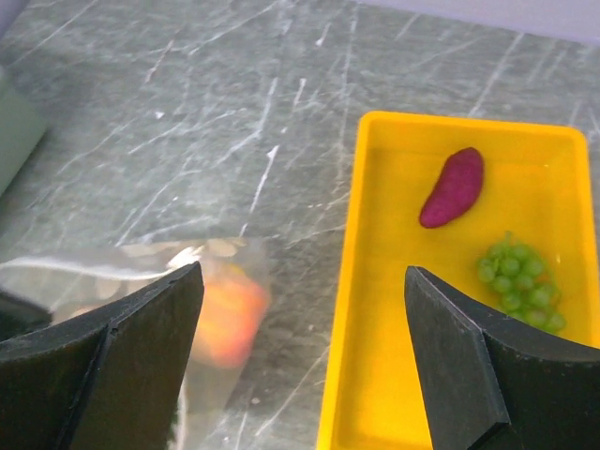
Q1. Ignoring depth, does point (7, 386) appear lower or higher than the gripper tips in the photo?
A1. Lower.

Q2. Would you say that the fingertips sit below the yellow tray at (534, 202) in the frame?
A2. Yes.

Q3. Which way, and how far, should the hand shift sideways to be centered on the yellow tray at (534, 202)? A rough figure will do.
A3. 26 cm to the right.

